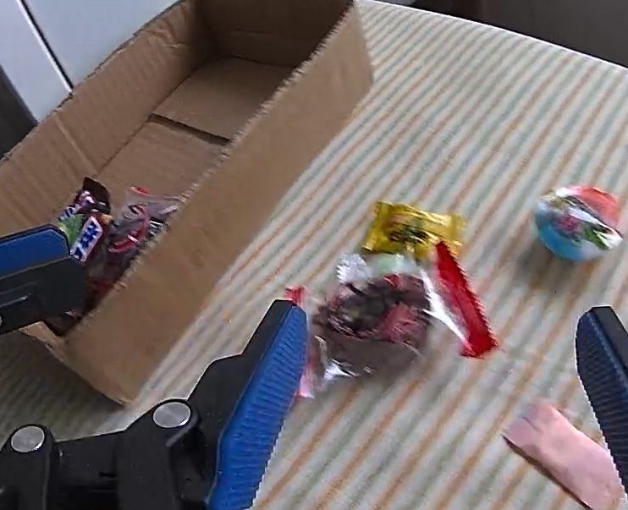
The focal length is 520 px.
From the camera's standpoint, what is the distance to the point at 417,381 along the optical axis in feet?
0.685

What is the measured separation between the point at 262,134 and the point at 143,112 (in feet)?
0.553

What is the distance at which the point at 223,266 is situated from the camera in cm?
26.8

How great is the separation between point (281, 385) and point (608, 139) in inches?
9.12

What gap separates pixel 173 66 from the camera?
37.5 cm

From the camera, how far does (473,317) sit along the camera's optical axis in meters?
0.197

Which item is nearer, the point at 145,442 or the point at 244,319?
the point at 145,442

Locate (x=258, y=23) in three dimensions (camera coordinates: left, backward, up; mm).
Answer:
(46, -350, 164)

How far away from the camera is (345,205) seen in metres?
0.275

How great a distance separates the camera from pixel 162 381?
0.804 ft

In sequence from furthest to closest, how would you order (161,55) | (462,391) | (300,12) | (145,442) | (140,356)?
1. (161,55)
2. (300,12)
3. (140,356)
4. (462,391)
5. (145,442)

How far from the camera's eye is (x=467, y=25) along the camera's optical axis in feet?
1.092

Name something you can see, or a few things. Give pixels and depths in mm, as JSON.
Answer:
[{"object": "yellow packet", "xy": [414, 228], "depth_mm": 242}, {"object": "blue round candy", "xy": [575, 220], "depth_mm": 206}, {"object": "small pink sachet", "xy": [562, 454], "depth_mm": 170}, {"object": "cardboard box", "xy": [232, 237], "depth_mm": 262}]

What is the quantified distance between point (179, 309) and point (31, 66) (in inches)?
9.31

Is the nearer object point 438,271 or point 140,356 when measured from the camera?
point 438,271

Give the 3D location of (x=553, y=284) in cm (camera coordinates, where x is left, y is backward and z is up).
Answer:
(-10.4, -21.2, -1.5)

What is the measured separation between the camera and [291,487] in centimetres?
19.8

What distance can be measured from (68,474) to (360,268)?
17.9cm
